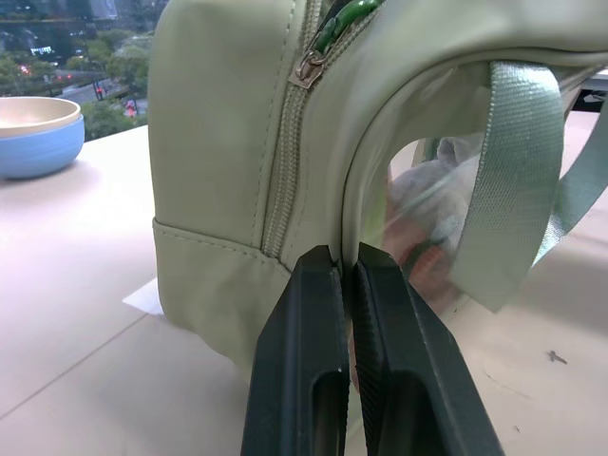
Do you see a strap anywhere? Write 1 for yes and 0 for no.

1

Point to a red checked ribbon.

I can't see the red checked ribbon here.

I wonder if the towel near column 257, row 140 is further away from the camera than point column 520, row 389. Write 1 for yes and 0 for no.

This photo doesn't show any towel.

